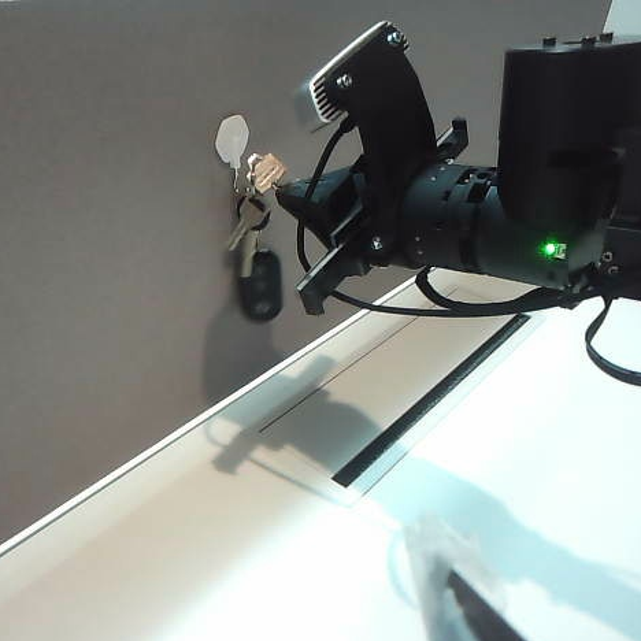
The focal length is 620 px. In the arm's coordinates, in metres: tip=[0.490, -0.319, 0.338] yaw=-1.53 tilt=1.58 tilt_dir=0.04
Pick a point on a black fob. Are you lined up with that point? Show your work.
Black fob: at (259, 288)
Spot straight below the gripper: below the image
Offset right in the image ~ 0.013 m
Offset up in the image ~ 0.395 m
Image right, in the arm's axes = (cos(yaw), sin(yaw)) = (cos(-1.53), sin(-1.53)) = (0.041, -0.999)
Image up, in the arm's axes = (-sin(yaw), cos(yaw)) = (0.999, 0.041)
Move = offset right * image right + offset up * image up = 0.013 * (0.041, -0.999) + 0.395 * (0.999, 0.041) = (0.395, 0.003) m
Target = tip + move = (0.490, -0.319) + (0.395, 0.003) = (0.885, -0.316) m
Length of the move = sqrt(0.395**2 + 0.003**2) = 0.395 m
Lined up (within 0.02 m)? 0.395 >= 0.02, so no
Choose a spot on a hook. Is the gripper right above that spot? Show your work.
Hook: at (232, 137)
Spot straight below the gripper: below the image
Offset right in the image ~ -0.001 m
Offset up in the image ~ 0.370 m
Image right, in the arm's axes = (cos(yaw), sin(yaw)) = (cos(-1.53), sin(-1.53)) = (0.041, -0.999)
Image up, in the arm's axes = (-sin(yaw), cos(yaw)) = (0.999, 0.041)
Move = offset right * image right + offset up * image up = -0.001 * (0.041, -0.999) + 0.370 * (0.999, 0.041) = (0.370, 0.016) m
Target = tip + move = (0.490, -0.319) + (0.370, 0.016) = (0.860, -0.303) m
Length of the move = sqrt(0.370**2 + 0.016**2) = 0.370 m
Lined up (within 0.02 m)? 0.370 >= 0.02, so no
